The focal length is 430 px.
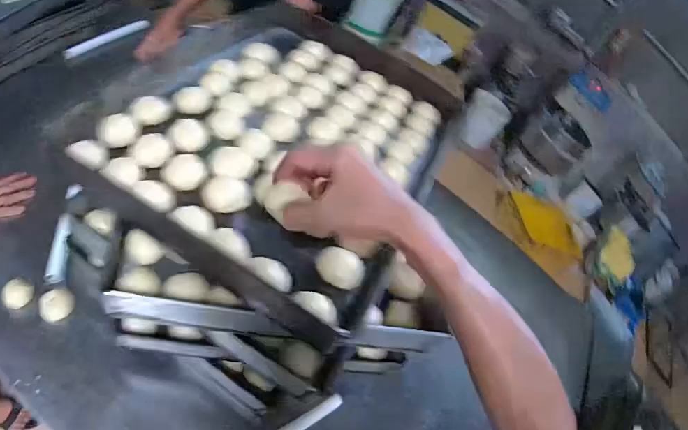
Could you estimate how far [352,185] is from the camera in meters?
0.34

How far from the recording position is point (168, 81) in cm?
59.1

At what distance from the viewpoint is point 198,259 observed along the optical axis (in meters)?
0.42

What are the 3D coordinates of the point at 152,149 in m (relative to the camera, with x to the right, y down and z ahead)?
(-0.229, -0.086, 0.487)

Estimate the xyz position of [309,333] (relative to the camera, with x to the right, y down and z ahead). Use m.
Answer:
(-0.033, 0.117, 0.415)

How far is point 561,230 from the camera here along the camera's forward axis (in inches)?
109.17

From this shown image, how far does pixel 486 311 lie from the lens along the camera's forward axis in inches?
12.66

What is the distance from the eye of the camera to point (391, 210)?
0.34 metres

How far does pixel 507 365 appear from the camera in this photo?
0.30 m

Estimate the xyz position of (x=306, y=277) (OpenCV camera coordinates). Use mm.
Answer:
(-40, 67, 459)

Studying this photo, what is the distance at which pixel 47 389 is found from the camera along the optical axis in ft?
1.49

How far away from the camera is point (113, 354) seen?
0.53 m
